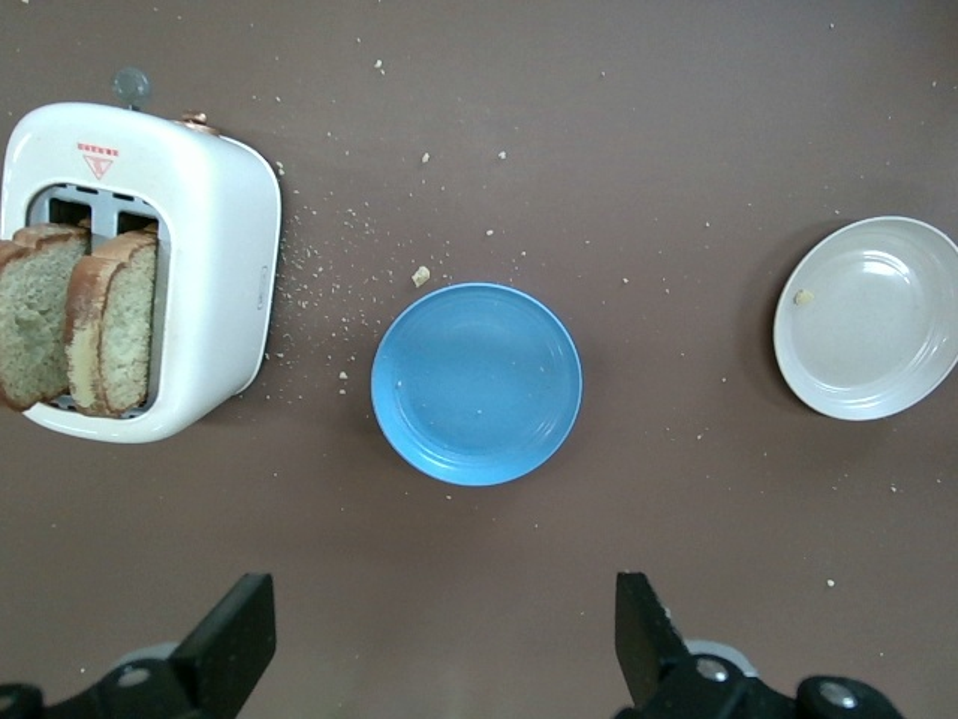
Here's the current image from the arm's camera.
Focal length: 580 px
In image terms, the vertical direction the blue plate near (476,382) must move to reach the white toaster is up.
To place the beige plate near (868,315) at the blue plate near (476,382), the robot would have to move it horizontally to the left in the image.
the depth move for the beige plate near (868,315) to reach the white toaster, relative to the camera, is closer
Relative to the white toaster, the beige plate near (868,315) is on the right in the image.
